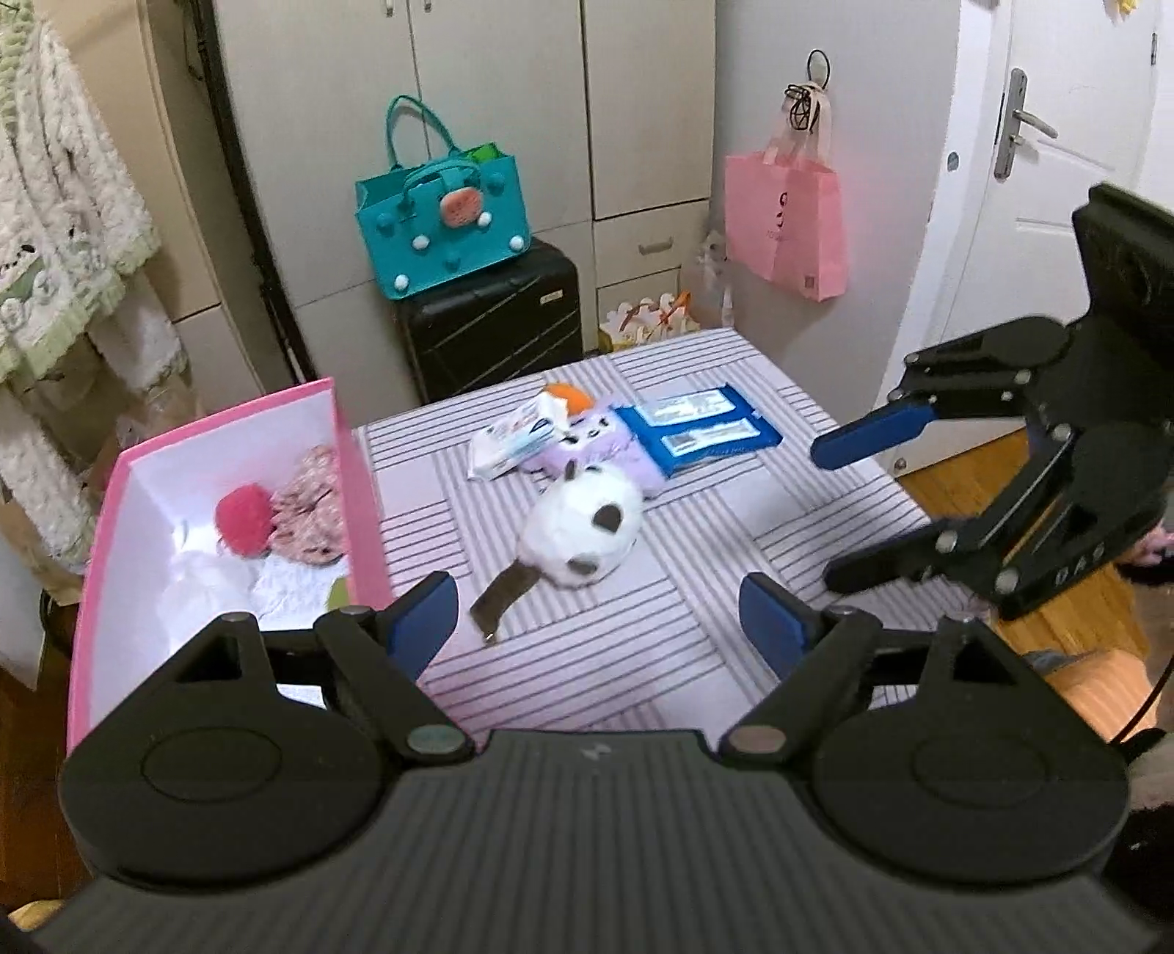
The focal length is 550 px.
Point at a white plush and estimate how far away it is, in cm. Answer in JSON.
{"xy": [580, 528], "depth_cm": 33.2}
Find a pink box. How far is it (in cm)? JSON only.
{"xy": [165, 488], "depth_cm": 35.6}
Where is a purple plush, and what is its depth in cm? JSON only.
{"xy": [596, 439], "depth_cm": 42.3}
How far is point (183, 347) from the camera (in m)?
0.988
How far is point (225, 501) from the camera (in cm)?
37.6
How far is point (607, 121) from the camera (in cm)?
104.8
